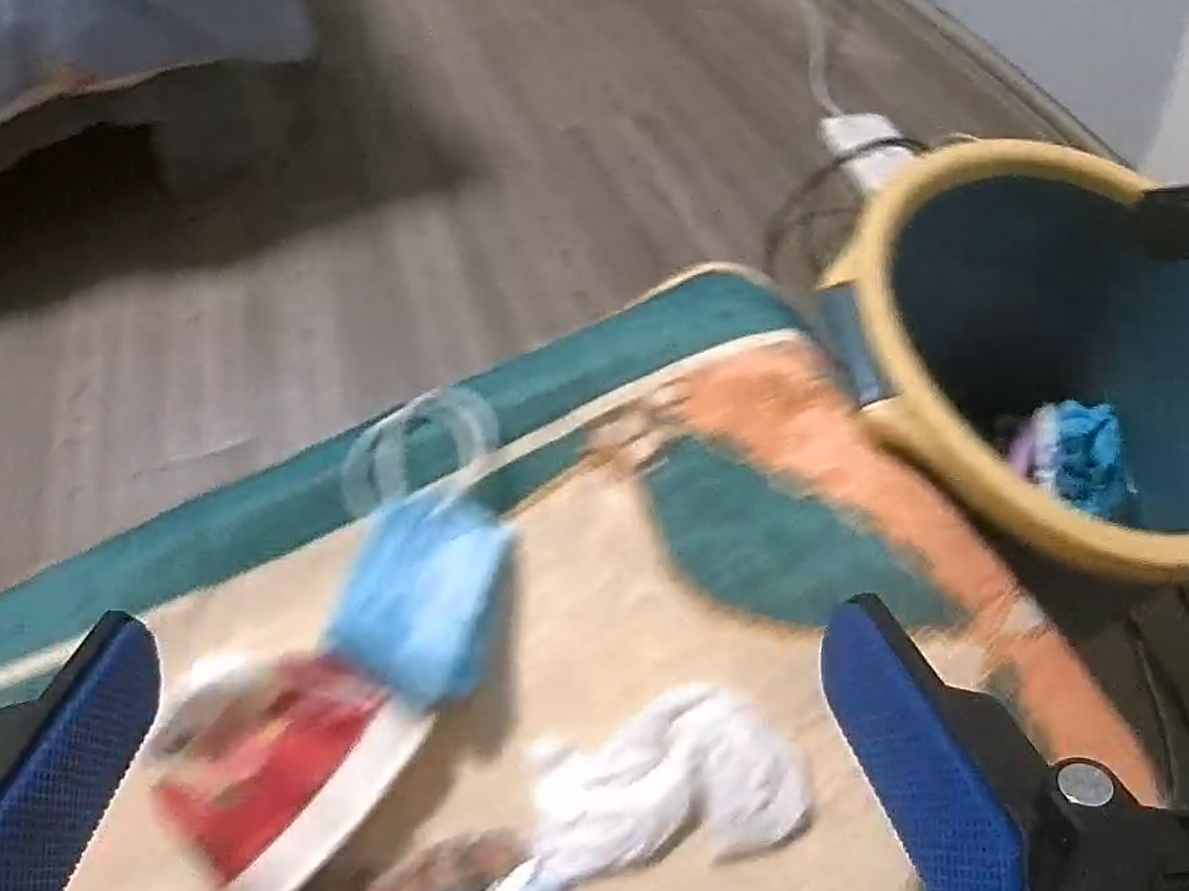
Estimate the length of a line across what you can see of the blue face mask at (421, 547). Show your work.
Physical span ≈ 5.4 cm
Opposite edges: (363, 541), (508, 558)
Span in pixels = √((508 − 363)² + (558 − 541)²) = 146 px
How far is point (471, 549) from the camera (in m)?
0.305
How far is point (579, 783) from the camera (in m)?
0.253
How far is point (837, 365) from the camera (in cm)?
33.8
